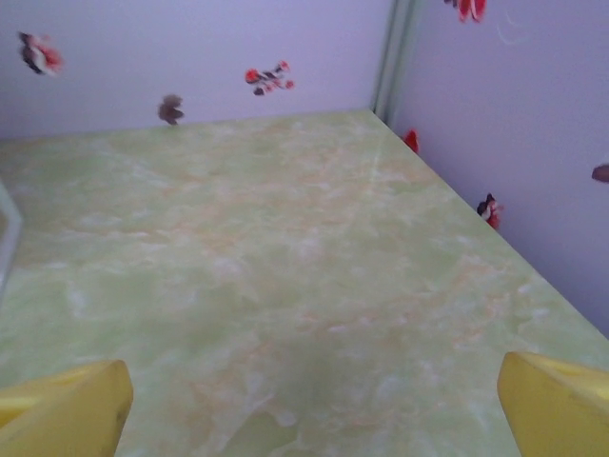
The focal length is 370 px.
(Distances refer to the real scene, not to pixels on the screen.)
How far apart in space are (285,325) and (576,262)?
280 millimetres

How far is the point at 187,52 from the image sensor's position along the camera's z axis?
0.457 metres

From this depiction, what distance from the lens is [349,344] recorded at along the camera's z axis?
0.907ft

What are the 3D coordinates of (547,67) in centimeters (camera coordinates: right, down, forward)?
(22.5, -15.1, 34.2)

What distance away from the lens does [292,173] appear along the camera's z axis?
43.8cm

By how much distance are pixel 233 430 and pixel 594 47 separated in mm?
401

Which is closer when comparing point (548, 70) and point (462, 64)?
point (548, 70)

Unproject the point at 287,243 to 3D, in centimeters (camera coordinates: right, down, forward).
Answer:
(-1.8, 1.3, 35.1)

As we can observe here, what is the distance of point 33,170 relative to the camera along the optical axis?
15.96 inches

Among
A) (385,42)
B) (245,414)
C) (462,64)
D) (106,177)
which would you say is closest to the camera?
(245,414)

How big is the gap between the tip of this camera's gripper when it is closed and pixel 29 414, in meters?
0.058

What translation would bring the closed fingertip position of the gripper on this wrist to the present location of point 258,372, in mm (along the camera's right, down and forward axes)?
(-35, 62, 162)

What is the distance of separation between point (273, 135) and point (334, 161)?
98 mm

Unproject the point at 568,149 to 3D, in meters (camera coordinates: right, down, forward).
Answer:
(0.240, -0.073, 0.336)

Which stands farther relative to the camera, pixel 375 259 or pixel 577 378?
pixel 375 259

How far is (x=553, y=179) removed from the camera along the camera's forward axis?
1.163ft

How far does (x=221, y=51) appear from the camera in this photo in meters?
0.470

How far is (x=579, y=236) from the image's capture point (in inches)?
13.36

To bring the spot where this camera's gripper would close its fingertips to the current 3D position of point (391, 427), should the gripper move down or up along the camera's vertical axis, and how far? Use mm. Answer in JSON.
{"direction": "down", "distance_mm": 90}

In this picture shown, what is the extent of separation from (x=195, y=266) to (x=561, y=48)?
378mm

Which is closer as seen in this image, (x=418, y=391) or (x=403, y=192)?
(x=418, y=391)

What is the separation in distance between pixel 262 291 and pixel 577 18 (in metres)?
0.353

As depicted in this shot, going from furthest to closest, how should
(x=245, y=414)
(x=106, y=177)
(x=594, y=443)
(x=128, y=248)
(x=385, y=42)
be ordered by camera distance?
1. (x=385, y=42)
2. (x=106, y=177)
3. (x=128, y=248)
4. (x=245, y=414)
5. (x=594, y=443)

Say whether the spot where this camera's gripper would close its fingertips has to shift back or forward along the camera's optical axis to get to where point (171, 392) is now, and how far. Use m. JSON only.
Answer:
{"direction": "forward", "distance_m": 0.147}

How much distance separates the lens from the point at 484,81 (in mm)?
413

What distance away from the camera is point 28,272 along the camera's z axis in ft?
0.992

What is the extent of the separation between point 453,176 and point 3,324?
0.488 metres
